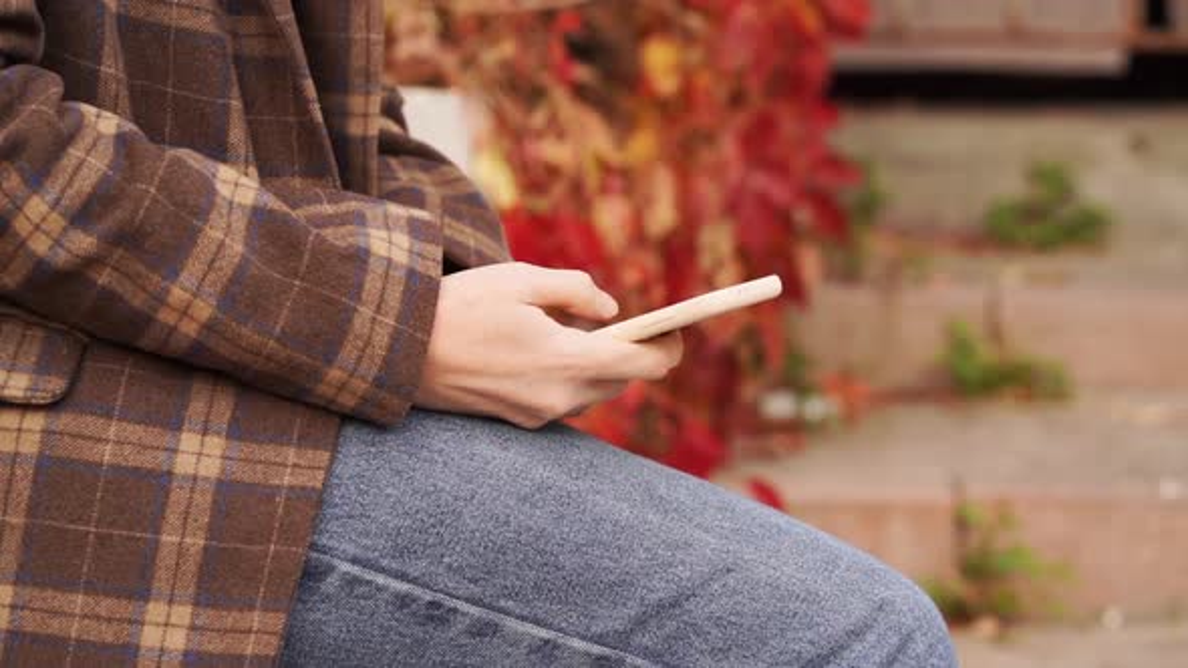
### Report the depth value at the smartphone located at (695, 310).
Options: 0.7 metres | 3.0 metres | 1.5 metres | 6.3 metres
1.5 metres

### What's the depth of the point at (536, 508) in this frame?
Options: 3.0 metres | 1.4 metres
1.4 metres

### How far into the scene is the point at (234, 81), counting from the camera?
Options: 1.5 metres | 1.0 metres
1.5 metres

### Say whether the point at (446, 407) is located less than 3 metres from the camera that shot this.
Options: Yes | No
Yes

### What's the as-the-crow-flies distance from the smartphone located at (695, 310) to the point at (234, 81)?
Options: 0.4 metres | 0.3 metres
0.3 metres

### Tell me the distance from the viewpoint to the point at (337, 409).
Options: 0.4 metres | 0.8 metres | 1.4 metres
1.4 metres

